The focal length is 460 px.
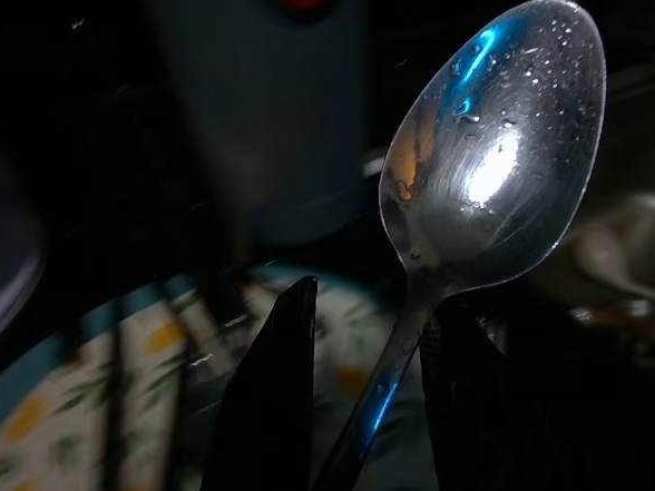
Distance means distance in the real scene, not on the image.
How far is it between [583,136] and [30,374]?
0.772ft

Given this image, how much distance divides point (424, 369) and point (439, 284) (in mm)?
30

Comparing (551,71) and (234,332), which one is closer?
(551,71)

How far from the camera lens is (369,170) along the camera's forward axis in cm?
29.1

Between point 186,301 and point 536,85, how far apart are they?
18.2 centimetres

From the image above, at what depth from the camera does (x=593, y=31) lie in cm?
10.5

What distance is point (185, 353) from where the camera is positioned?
0.697 ft

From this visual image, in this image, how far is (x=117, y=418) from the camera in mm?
195

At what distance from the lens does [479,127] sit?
11.5cm

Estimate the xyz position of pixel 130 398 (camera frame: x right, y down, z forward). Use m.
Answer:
(-0.086, 0.067, 0.201)

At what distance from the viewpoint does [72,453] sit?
0.19 meters

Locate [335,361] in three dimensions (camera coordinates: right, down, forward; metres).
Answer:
(0.004, 0.050, 0.199)

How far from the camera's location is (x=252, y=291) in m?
0.23

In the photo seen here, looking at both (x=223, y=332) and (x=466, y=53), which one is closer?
(x=466, y=53)

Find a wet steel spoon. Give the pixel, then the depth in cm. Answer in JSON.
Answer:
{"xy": [495, 160], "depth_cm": 11.4}

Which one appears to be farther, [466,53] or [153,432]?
[153,432]

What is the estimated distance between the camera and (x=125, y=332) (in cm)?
22.0

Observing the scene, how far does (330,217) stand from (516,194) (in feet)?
0.60
